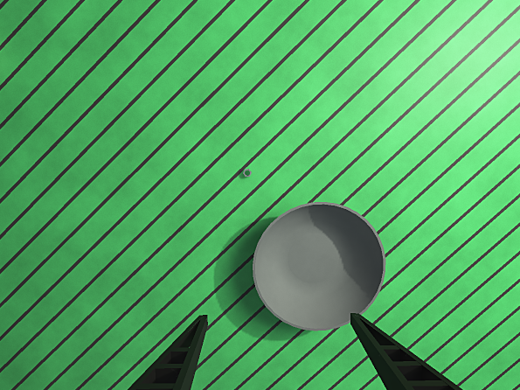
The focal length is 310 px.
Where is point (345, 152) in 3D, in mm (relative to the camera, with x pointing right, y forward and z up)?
(111, 398, 56)

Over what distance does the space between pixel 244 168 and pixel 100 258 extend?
8.86 inches

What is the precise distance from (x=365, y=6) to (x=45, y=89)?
409 millimetres

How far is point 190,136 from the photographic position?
38.9cm

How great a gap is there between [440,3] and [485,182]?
23.4 centimetres

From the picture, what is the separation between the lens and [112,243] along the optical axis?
1.320ft

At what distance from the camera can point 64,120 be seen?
381 mm

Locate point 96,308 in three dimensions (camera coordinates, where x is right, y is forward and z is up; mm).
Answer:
(-223, 413, -154)

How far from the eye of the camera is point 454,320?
0.433m

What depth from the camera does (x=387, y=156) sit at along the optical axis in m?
0.401

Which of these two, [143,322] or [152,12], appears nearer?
[152,12]

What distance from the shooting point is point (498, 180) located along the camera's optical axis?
410 mm

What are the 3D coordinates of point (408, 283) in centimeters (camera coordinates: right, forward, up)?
(20.3, 42.4, -12.0)

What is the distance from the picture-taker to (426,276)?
16.67 inches

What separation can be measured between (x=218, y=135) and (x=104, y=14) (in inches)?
7.79

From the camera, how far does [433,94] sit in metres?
0.393

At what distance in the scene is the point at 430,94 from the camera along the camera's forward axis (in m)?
0.393

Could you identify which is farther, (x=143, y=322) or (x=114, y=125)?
(x=143, y=322)

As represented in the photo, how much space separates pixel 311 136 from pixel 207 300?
0.260 meters

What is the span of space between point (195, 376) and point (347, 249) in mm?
277
